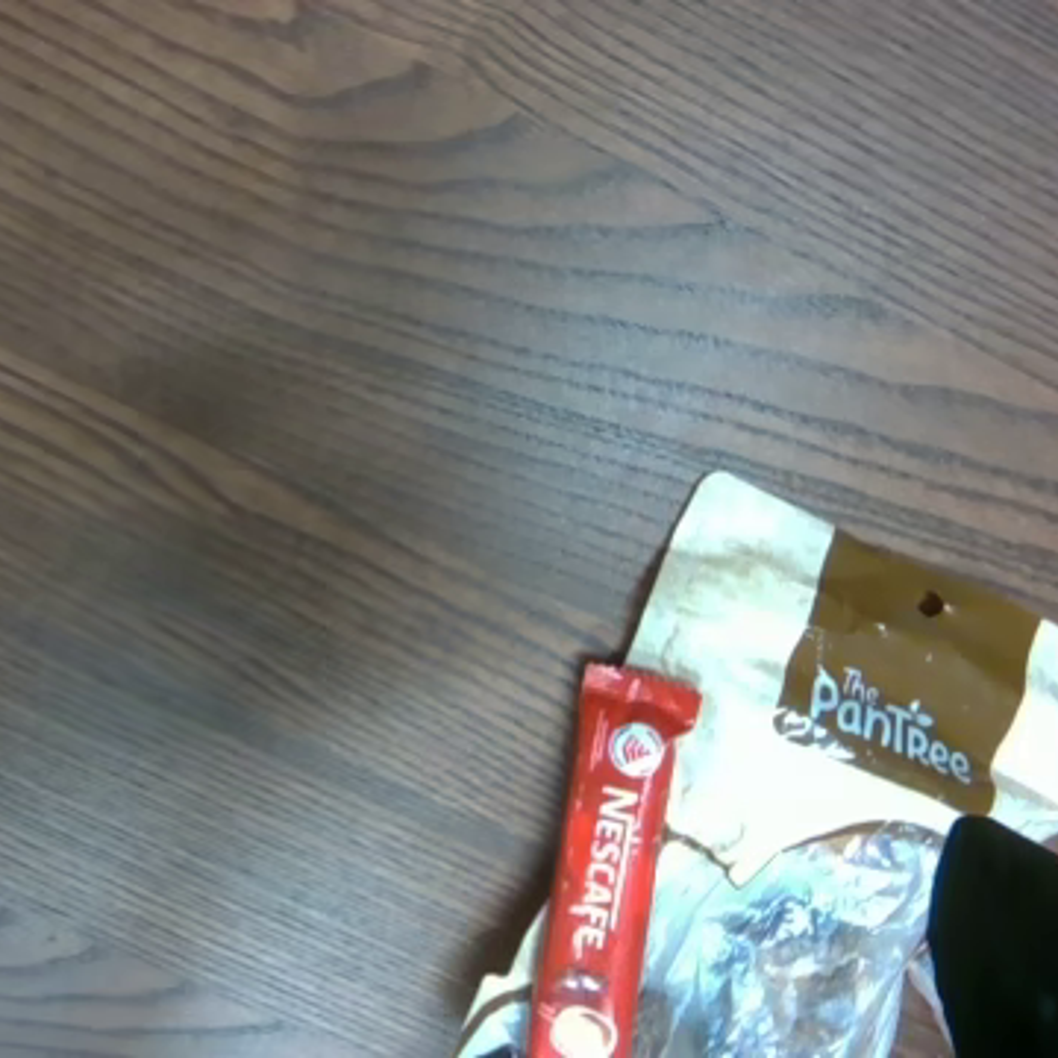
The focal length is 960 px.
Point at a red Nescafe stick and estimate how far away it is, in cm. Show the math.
Pixel: (601, 865)
Edge pixels: (559, 857), (654, 876)
Size in pixels = √((654 − 559)² + (876 − 857)²) = 97 px
Real size ≈ 2.8 cm
Distance from the camera = focal length × real size ÷ size in pixels = 960 × 2.8 ÷ 97 = 27.7 cm
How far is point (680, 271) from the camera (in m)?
0.27
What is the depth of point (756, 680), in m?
0.28
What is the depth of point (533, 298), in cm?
27.2
